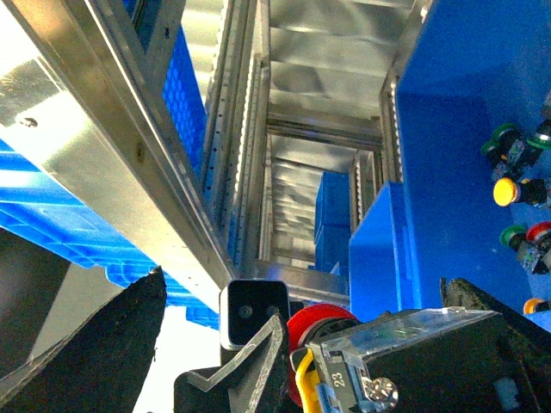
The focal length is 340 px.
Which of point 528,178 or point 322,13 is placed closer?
point 528,178

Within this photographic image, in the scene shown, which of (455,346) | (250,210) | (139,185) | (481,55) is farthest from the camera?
(250,210)

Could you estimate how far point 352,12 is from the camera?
3.639 feet

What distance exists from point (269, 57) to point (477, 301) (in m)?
1.321

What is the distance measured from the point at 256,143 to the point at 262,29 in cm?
38.8

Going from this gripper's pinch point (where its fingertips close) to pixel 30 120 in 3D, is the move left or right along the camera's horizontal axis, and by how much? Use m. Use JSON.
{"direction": "left", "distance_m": 0.146}

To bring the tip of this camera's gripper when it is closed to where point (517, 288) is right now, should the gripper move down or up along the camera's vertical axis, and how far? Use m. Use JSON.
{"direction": "down", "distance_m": 0.092}

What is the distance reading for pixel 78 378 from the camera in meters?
0.064

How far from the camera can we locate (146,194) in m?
0.278

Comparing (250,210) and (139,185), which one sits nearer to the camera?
(139,185)

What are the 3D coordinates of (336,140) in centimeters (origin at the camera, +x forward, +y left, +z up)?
(131.8, -23.4, 26.6)

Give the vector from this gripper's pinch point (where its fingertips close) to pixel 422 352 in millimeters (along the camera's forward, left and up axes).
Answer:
(-32, -22, -6)

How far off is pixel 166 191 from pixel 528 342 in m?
0.289

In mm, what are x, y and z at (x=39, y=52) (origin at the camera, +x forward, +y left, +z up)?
(150, 105, 70)

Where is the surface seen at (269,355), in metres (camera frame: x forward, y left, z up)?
(0.132, 0.002, -0.057)

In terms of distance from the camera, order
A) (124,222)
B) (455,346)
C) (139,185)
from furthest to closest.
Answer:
(124,222) > (139,185) > (455,346)

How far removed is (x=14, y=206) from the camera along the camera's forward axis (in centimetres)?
35.6

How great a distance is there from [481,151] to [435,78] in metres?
0.154

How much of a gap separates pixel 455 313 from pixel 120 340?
0.257 feet

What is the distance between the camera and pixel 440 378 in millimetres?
69

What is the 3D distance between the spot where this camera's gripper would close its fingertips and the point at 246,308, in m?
0.128

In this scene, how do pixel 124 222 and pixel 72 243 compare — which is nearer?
pixel 124 222

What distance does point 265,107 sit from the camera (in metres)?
1.247

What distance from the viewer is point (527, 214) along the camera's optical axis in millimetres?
501

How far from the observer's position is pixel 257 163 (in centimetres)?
113.2

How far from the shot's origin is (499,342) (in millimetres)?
73

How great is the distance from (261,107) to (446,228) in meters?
0.865
